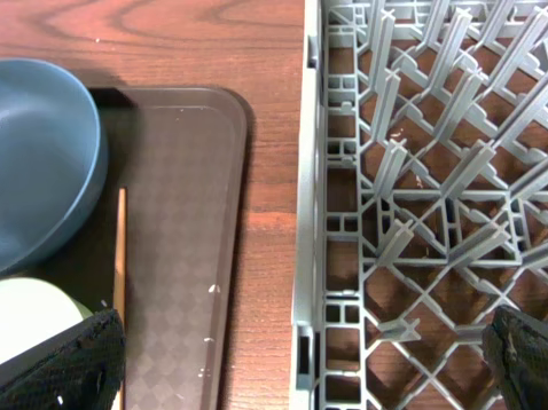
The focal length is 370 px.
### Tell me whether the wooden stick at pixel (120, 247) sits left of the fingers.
Yes

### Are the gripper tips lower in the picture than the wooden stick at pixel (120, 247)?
Yes.

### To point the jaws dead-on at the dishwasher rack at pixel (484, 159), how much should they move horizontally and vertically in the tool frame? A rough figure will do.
Approximately 112mm right and 2mm up.

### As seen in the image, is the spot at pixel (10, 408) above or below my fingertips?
The spot at pixel (10, 408) appears below the fingertips in the image.

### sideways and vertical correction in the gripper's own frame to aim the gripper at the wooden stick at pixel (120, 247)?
Go 149mm left and 89mm down.

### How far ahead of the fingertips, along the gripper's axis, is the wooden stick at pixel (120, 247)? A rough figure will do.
Around 192mm forward.

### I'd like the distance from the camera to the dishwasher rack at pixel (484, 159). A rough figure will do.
226mm from the camera.

